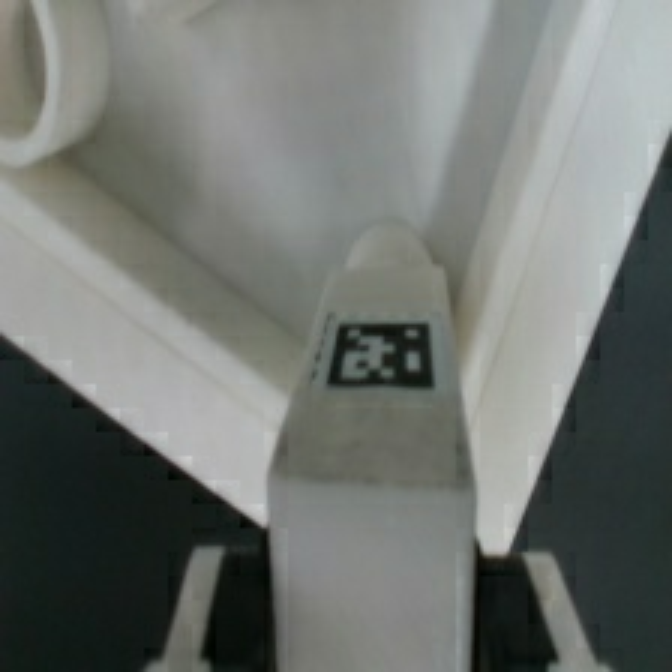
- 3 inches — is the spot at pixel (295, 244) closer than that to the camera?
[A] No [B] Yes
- A
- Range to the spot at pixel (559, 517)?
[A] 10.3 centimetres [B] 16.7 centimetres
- B
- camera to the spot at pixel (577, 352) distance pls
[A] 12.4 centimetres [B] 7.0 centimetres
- A
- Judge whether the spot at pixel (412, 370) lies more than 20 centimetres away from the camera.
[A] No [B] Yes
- A
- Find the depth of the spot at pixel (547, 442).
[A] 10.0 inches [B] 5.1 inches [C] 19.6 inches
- B
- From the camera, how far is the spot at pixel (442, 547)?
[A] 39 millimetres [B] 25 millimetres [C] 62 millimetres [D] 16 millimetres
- C
